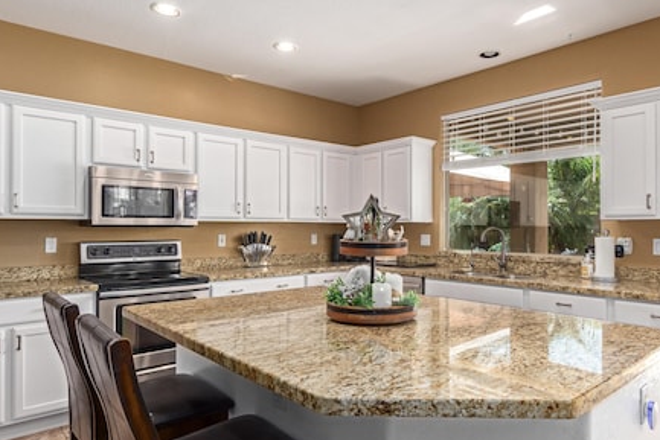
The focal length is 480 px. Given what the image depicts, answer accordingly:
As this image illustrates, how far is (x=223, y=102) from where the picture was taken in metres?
4.65

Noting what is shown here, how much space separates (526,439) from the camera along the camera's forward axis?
1.17 meters

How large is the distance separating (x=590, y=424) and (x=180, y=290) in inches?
117

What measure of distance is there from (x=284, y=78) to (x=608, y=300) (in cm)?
344

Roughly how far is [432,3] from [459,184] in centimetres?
204

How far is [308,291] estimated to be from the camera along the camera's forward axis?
8.63 feet

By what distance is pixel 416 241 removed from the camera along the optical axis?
505 cm

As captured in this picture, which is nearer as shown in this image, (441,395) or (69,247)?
(441,395)

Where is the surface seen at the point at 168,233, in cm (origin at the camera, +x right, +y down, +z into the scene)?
(-140, 12, 421)

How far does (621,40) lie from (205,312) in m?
3.47

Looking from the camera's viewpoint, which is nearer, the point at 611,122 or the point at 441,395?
the point at 441,395

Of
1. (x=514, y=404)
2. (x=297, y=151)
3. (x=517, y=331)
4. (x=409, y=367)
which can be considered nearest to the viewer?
(x=514, y=404)

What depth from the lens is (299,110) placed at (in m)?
5.24

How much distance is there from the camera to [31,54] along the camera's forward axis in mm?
3610

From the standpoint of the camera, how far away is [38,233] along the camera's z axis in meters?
3.60

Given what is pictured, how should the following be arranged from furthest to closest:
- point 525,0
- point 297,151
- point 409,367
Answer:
1. point 297,151
2. point 525,0
3. point 409,367

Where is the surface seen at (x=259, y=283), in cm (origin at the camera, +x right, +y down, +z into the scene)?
(-59, 55, 408)

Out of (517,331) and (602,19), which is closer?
(517,331)

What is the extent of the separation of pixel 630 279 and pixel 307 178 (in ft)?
9.71

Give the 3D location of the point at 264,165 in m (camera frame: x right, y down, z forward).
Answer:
(-0.61, -0.52, 4.55)

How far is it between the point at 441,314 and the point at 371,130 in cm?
395

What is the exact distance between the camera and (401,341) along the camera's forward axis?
4.91 feet

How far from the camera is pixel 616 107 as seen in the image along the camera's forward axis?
3.12m
